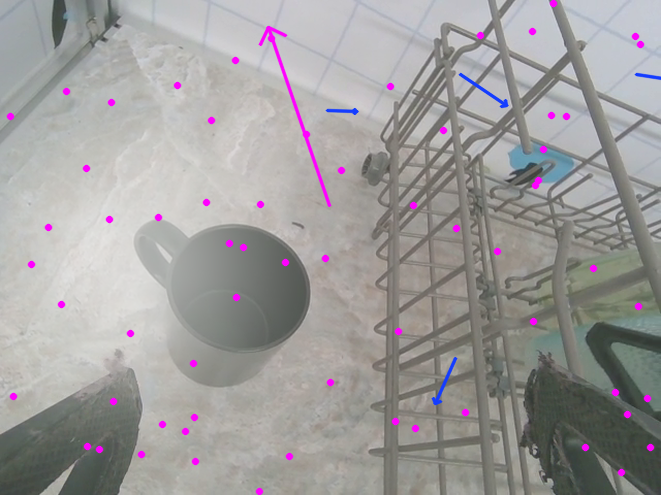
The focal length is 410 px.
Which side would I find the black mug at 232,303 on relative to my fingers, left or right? left
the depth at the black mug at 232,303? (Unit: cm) 31.8
